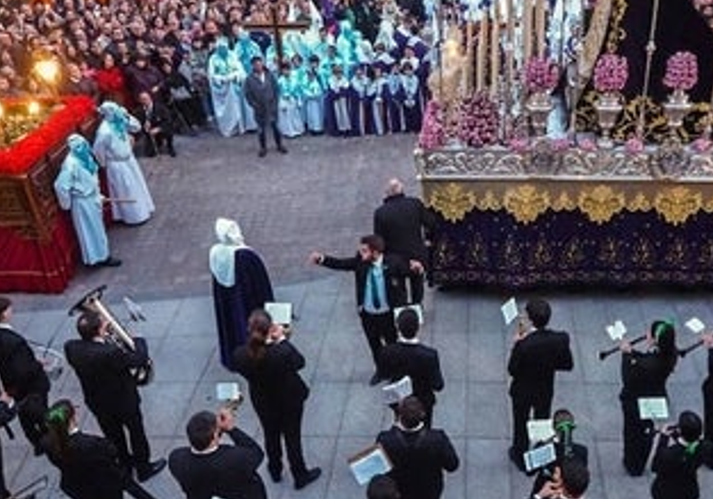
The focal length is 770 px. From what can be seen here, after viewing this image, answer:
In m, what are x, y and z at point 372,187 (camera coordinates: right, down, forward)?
(0.28, -1.02, 12.67)

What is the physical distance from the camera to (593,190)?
8.82 metres

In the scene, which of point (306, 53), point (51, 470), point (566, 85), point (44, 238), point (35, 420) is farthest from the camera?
point (306, 53)

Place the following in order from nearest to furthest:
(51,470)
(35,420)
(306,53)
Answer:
(35,420)
(51,470)
(306,53)

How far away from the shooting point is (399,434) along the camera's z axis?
211 inches

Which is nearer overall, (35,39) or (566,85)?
(566,85)

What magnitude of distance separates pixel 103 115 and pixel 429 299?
5660 millimetres

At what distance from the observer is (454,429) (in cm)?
766

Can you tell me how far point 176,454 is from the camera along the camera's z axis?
209 inches

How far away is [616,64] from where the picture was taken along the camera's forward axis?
9030mm

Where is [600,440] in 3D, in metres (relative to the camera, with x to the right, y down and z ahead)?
(2.36, 1.84, 7.36)

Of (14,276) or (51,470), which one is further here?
(14,276)

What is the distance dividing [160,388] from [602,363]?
487 centimetres

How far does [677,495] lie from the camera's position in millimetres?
5715

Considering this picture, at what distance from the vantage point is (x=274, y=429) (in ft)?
22.8

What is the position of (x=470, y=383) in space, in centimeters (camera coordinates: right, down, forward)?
(124, 144, 826)

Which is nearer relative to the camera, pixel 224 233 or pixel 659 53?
pixel 224 233

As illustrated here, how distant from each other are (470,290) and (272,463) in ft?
12.4

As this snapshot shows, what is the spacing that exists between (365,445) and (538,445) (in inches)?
96.4

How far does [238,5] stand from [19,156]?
378 inches

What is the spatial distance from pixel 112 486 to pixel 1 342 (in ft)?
5.86

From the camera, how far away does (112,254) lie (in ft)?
37.6

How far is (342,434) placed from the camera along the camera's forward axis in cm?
776
